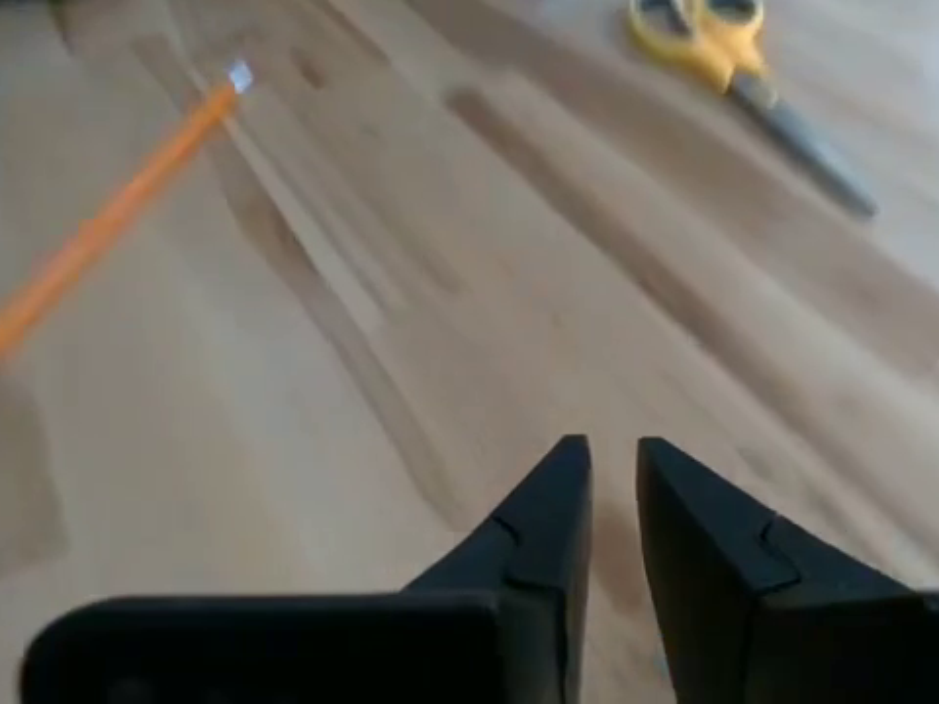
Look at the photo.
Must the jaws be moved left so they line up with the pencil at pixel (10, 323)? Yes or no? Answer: yes
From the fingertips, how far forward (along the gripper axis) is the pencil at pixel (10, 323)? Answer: 4.0 in
